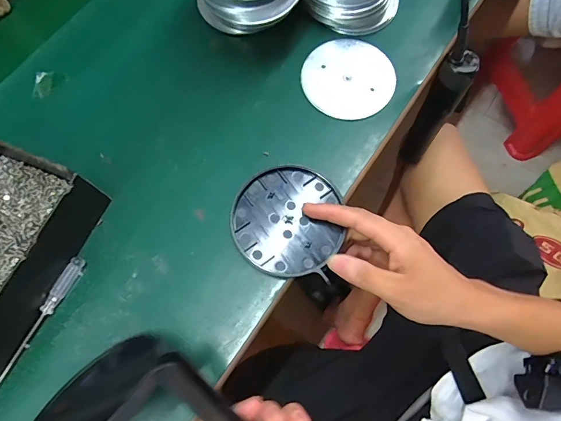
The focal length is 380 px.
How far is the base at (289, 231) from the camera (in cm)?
33.9
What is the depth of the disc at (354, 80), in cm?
39.0
